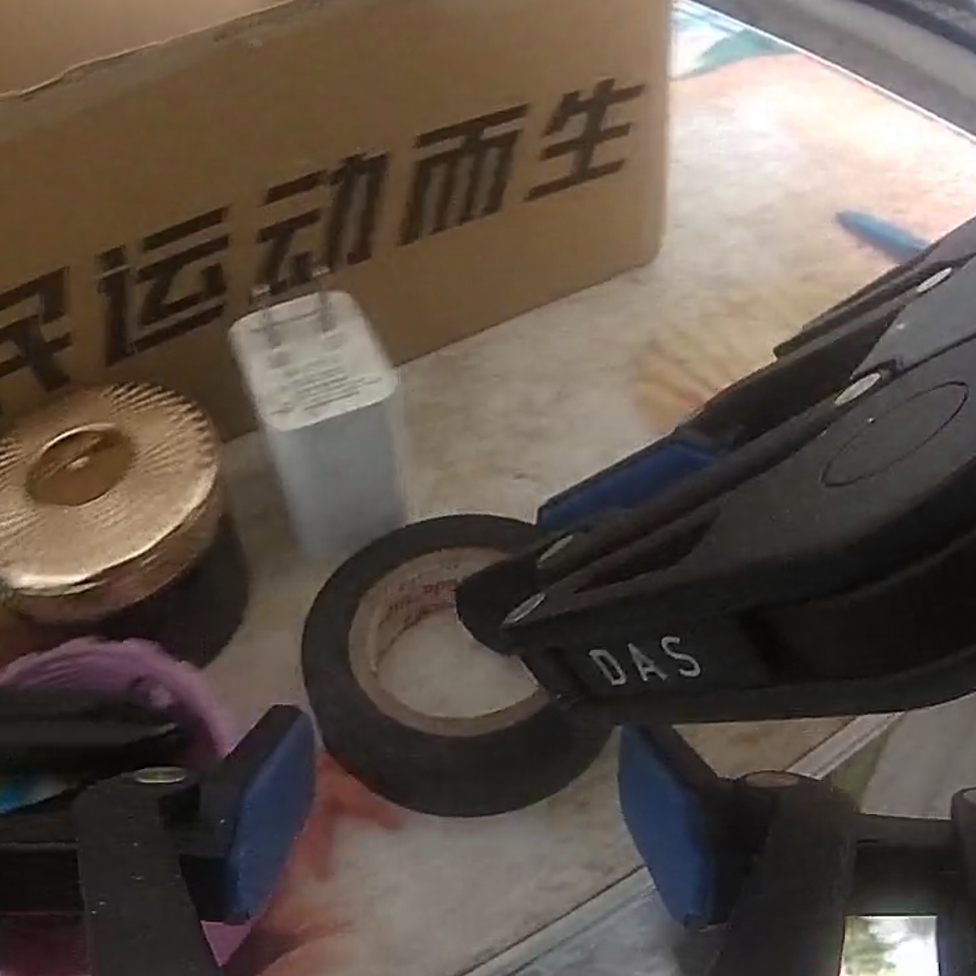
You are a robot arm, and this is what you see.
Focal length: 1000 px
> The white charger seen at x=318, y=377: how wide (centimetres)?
2.8 cm
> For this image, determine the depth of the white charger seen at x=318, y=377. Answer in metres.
0.201 m
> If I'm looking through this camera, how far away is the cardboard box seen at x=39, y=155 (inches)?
7.0 in
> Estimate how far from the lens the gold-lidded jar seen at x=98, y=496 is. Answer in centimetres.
18.6 cm
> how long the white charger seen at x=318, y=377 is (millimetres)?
56 mm
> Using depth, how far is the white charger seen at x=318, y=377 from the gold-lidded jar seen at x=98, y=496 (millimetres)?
51 mm
